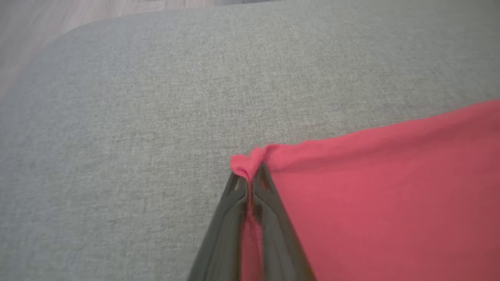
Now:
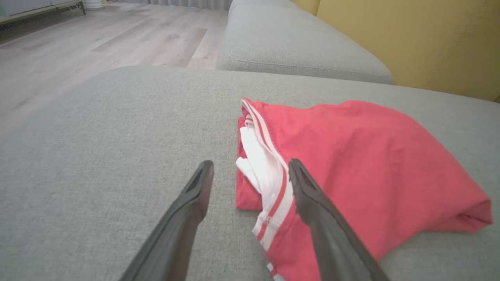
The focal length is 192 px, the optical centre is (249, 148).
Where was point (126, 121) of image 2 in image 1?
[103, 248]
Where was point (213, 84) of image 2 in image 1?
[260, 63]
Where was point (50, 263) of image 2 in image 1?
out of view
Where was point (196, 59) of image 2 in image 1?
out of view
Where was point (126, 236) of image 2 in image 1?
out of view
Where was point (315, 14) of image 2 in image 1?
out of view
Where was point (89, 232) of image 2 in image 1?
out of view
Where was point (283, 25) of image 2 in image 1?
out of view
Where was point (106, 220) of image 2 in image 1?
out of view
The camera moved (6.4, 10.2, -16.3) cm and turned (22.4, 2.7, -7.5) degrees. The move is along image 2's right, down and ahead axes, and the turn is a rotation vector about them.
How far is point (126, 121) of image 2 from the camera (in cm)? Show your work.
In image 1: (103, 248)
Lens distortion: too large to triangulate
Depth: about 22.6 cm
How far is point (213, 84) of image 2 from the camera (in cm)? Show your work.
In image 1: (260, 63)
Lens distortion: small
With the camera's turn undone = (260, 63) rotated by (-22.4, -2.7, 7.5) degrees = (256, 144)
Disparity in y = 144 - 84 = 60 px
Pixels from centre = 144 - 148 = -4 px
Depth = (focal length * move down - pixels from centre * move ahead) / disparity = (192 * 10.2 - (-4) * (-16.3)) / 60 = (1958.4 - 65.2) / 60 = 1893.2 / 60 = 31.6 cm
